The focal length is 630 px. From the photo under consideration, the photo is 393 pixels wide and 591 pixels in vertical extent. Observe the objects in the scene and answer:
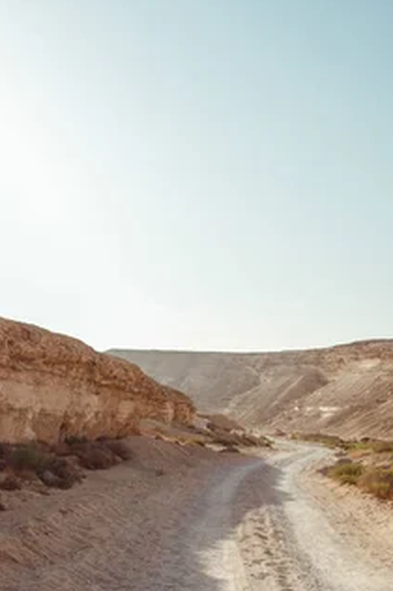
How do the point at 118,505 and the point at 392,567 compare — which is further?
the point at 118,505

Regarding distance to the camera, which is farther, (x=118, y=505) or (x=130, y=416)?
(x=130, y=416)

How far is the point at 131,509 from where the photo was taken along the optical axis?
14.0 metres

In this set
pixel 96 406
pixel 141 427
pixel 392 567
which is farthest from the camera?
pixel 141 427

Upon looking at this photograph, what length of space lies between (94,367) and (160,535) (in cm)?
1175

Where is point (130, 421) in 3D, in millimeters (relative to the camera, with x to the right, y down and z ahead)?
(-2950, 5674, 27619)

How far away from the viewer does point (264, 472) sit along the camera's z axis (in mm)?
27488

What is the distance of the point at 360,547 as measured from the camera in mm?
11727

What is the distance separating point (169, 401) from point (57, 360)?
56.3 feet

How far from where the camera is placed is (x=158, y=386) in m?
33.6

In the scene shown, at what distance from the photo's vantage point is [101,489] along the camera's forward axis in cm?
1581

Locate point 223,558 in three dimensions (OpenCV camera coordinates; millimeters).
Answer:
(461, 4519, 10294)

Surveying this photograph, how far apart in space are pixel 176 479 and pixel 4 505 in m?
11.1

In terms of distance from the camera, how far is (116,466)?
71.4 feet

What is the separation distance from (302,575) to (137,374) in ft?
63.0

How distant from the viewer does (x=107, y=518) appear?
1218 centimetres

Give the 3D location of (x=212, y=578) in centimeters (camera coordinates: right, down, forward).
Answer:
(23, 423, 891)

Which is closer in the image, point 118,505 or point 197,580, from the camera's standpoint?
point 197,580

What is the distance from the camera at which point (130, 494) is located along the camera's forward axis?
52.7 feet

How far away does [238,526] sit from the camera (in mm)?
13425

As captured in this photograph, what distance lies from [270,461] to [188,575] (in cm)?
2696

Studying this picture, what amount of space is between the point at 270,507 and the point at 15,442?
7.58 m

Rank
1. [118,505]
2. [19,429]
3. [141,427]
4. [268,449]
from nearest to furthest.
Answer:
1. [118,505]
2. [19,429]
3. [141,427]
4. [268,449]
